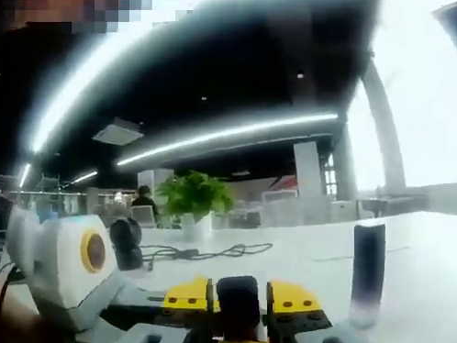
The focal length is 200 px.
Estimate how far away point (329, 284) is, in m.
0.295
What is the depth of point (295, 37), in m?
1.791
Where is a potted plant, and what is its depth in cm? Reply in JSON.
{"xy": [195, 195], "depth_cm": 83.1}
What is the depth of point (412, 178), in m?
1.495
